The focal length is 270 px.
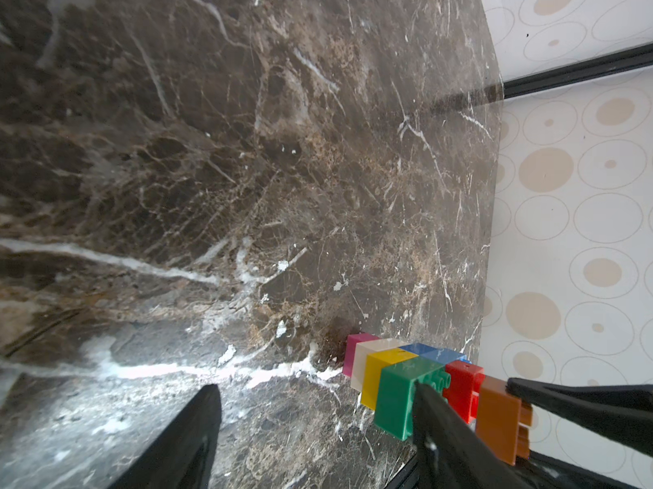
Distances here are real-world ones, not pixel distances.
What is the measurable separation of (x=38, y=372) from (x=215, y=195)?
0.092m

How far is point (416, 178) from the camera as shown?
1.088 ft

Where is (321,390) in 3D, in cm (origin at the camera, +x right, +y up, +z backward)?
(-0.4, -10.8, -21.7)

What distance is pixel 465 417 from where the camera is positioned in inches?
7.57

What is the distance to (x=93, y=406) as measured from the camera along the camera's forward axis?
0.345 feet

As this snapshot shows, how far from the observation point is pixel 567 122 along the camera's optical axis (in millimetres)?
682

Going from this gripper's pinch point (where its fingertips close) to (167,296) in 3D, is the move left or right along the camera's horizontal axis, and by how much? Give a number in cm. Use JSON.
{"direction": "left", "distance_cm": 7.0}

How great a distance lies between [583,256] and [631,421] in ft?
2.219

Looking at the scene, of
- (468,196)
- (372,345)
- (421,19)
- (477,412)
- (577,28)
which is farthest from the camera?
(577,28)

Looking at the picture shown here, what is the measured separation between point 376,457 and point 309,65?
353 millimetres

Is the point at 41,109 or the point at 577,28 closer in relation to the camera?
the point at 41,109

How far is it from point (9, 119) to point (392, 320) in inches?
12.07

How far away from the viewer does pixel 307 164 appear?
0.189 meters

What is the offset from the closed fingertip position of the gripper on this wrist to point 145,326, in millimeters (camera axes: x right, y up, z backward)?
(-76, 16, -23)

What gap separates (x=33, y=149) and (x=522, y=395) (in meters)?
0.239

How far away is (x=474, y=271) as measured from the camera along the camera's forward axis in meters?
0.586

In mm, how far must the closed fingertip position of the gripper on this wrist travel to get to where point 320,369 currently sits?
125

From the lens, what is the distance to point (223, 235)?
14.3 centimetres

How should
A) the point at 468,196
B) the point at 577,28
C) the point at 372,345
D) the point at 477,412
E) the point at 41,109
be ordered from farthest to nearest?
the point at 577,28 > the point at 468,196 > the point at 372,345 > the point at 477,412 > the point at 41,109

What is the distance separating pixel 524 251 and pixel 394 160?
0.601 meters

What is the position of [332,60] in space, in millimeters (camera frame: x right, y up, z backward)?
(4, 127, -203)

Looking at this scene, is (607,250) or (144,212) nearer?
(144,212)

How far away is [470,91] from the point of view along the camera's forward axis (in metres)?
0.487

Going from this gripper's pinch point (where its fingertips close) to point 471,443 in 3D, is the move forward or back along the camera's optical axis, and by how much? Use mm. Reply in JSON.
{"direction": "back", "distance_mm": 26}

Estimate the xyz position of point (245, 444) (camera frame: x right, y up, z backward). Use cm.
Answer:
(-4.9, -11.3, -16.3)

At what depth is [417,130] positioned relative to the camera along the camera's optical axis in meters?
0.326

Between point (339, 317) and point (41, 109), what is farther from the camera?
point (339, 317)
